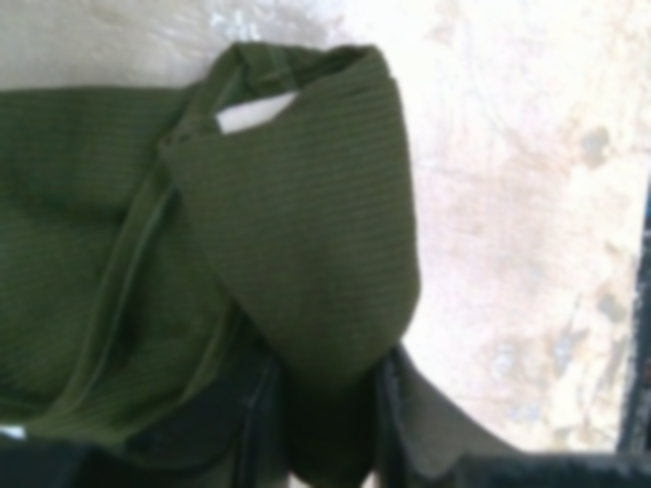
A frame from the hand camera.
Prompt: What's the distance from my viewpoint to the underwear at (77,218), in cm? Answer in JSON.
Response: {"result_cm": 12.5}

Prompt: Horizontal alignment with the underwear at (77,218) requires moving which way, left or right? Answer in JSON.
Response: {"result": "left"}

